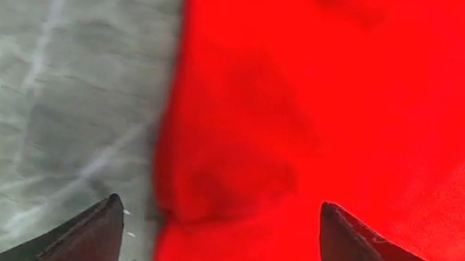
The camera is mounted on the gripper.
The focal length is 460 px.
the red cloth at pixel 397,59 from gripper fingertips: 9 centimetres.
